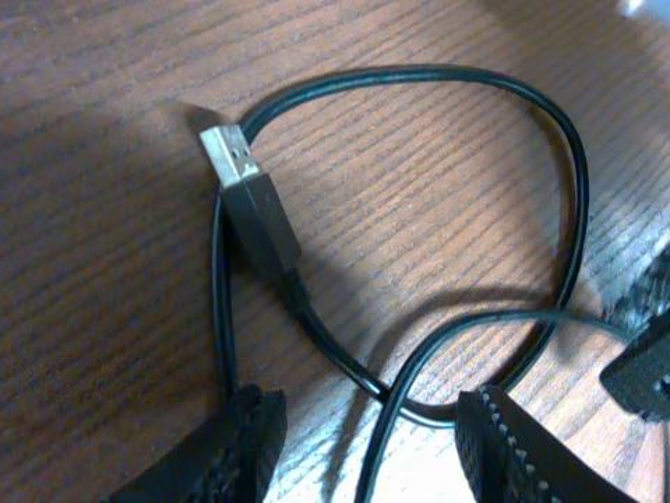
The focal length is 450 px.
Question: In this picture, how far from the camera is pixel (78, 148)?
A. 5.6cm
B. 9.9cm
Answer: B

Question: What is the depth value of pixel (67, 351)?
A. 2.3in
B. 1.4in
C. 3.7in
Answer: C

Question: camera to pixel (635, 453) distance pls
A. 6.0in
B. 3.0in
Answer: A

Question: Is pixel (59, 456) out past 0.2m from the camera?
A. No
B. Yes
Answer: A

